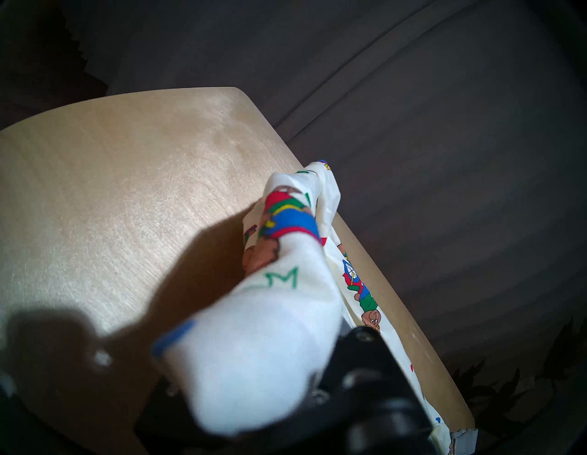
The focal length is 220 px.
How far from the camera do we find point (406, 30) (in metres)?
0.521

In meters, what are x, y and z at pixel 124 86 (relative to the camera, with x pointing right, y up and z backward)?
(-0.738, 0.627, -0.845)

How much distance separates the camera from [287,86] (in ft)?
2.293

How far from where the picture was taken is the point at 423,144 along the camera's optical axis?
2.212 ft

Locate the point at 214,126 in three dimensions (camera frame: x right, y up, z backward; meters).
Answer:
(-0.074, 0.098, -0.211)

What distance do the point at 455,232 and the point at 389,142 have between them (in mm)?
418

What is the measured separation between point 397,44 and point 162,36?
2.688 feet

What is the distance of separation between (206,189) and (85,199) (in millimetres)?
82

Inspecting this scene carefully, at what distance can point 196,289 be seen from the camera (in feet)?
0.422

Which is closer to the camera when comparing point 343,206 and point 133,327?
point 133,327

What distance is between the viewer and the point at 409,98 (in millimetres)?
622

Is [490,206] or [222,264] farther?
[490,206]

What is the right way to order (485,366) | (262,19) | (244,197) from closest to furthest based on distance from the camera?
1. (244,197)
2. (262,19)
3. (485,366)

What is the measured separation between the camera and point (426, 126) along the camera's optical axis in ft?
2.119

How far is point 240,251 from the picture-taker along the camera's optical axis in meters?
0.168

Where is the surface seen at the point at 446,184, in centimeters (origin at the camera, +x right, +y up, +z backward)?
(53.4, 14.3, -70.5)

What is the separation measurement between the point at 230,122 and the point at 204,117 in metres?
0.036

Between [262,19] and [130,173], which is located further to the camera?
[262,19]

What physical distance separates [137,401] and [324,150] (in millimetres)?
811

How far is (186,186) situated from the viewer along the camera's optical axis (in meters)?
0.157

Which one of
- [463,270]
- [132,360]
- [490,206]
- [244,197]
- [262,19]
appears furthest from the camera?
[463,270]

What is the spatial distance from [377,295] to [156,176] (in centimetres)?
31.5

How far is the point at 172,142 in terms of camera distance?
16.4 centimetres
